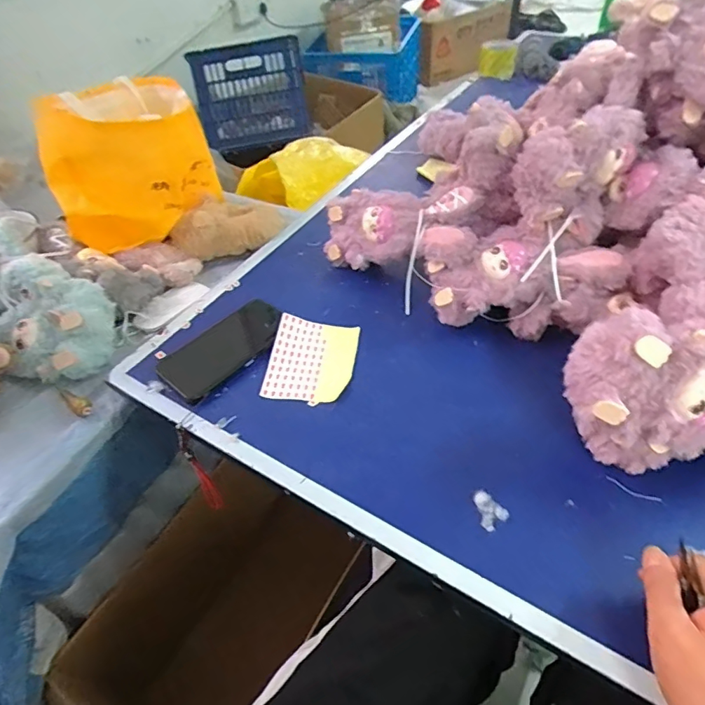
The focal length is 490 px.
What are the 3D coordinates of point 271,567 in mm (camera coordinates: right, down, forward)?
(-156, 415, 956)

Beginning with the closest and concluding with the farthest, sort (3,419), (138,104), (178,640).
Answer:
(3,419), (138,104), (178,640)

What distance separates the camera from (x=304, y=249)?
75.7 centimetres

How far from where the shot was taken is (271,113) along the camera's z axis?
1538mm

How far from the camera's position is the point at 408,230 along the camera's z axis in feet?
2.082

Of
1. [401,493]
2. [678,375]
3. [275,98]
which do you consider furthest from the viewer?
[275,98]

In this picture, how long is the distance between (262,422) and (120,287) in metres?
0.287

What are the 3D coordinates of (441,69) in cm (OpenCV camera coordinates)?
(44.4, -141.7, 248.1)

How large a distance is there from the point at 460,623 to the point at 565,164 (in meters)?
0.466

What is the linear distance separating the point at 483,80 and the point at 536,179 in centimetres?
76.3

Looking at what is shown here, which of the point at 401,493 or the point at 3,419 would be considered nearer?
the point at 401,493

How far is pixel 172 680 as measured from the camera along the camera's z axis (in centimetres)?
84.4

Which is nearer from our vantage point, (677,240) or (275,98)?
(677,240)

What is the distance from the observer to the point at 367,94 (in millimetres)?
1687

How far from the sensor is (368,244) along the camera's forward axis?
66.0 cm

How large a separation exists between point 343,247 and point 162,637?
747mm

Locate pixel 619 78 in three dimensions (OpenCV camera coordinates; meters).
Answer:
(0.305, -0.313, 0.566)

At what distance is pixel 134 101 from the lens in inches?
29.15

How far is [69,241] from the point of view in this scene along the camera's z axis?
2.331 feet

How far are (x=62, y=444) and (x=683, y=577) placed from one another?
593mm

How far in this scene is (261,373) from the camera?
57.5cm

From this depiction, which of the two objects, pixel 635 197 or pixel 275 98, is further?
pixel 275 98

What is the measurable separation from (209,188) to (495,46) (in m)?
0.817
